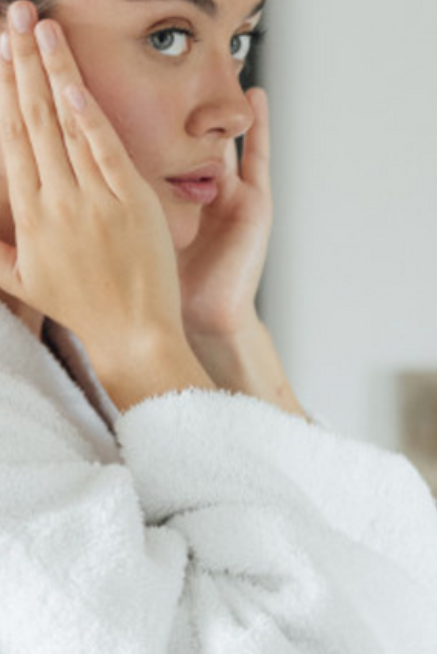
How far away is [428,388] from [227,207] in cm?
72

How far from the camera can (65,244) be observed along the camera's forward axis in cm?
86

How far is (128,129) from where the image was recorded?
93 centimetres

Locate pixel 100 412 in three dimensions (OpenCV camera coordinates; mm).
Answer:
(-77, 56, 1082)

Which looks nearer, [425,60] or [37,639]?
[37,639]

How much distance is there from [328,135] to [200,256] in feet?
2.27

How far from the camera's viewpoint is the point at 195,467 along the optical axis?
32.6 inches

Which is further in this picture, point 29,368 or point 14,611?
point 29,368

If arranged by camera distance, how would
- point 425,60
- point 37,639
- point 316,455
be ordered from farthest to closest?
1. point 425,60
2. point 316,455
3. point 37,639

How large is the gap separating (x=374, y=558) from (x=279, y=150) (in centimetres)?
100

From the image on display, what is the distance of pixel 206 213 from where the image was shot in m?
1.14

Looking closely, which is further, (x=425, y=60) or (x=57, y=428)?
(x=425, y=60)

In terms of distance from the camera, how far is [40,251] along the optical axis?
86 cm

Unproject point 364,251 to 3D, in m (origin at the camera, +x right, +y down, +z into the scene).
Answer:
(0.16, -0.08, 1.79)

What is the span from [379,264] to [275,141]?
6.8 inches

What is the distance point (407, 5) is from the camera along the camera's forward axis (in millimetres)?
1768

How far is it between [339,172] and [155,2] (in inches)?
34.7

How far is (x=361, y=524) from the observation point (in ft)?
2.95

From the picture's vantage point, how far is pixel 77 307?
847 millimetres

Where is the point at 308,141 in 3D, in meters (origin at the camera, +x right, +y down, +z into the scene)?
(0.10, -0.20, 1.79)

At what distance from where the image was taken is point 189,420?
83 cm

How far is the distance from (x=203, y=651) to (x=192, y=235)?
1.04 feet

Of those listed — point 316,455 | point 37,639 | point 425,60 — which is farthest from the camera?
point 425,60
